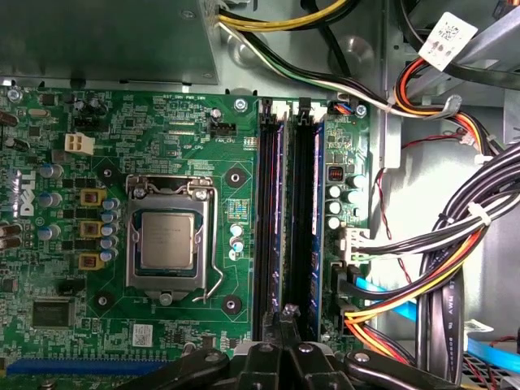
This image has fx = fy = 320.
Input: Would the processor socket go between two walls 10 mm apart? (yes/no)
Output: no
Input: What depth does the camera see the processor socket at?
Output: 184 mm
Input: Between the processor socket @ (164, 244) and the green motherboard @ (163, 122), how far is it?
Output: 72 mm
